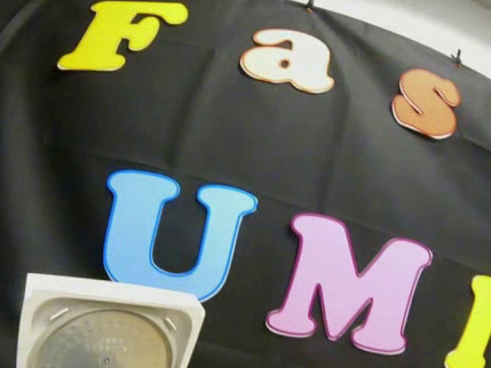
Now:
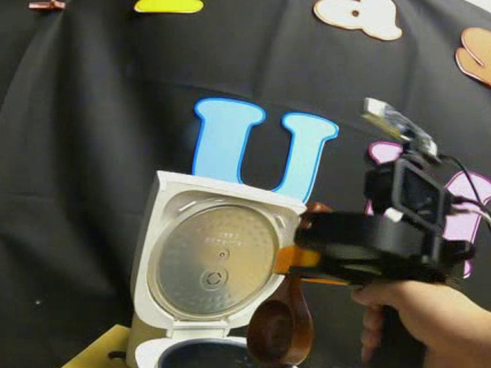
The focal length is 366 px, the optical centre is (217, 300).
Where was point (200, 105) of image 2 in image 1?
[113, 179]
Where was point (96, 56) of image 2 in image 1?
[15, 122]
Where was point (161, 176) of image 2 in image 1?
[31, 282]
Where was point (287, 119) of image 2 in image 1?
[203, 193]
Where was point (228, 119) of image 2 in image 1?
[140, 194]
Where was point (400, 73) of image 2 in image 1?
[328, 130]
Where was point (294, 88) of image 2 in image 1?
[213, 155]
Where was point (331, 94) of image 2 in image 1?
[251, 160]
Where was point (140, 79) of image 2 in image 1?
[55, 148]
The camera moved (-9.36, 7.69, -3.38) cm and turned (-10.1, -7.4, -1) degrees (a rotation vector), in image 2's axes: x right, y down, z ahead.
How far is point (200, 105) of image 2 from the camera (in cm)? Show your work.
In image 1: (113, 179)
Lens distortion: too large to triangulate
Estimated depth ~ 75.6 cm
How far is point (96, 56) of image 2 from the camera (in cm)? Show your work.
In image 1: (15, 122)
Lens distortion: too large to triangulate
Estimated depth ~ 70.4 cm
